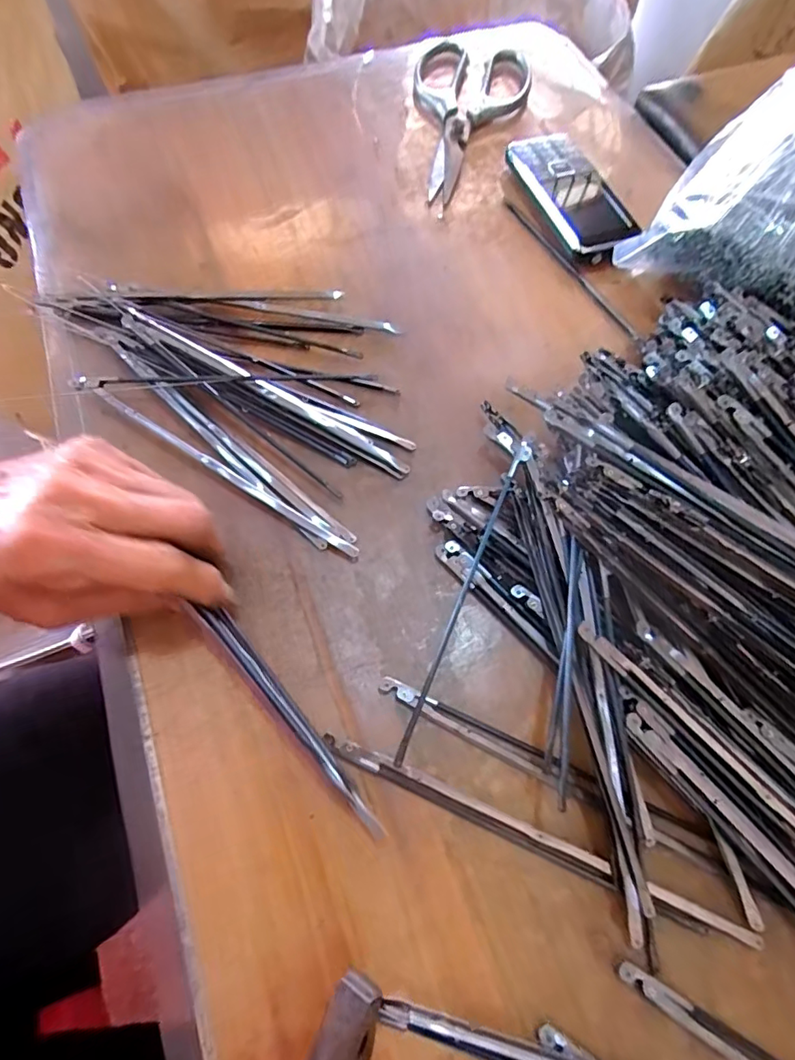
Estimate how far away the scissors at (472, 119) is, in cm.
41.7
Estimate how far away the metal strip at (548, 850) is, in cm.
21.8
